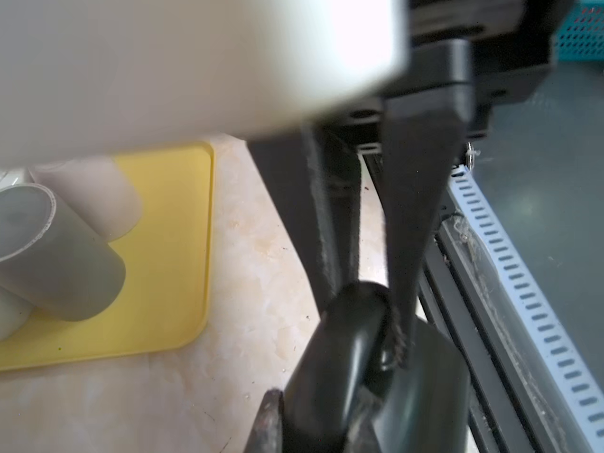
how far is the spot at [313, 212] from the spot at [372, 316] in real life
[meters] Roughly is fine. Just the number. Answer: 0.03
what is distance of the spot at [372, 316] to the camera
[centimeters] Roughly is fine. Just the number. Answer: 9
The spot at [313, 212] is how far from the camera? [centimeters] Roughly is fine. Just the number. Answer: 9
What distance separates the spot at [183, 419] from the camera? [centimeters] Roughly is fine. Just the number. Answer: 29
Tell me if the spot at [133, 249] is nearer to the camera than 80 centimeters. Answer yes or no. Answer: Yes.
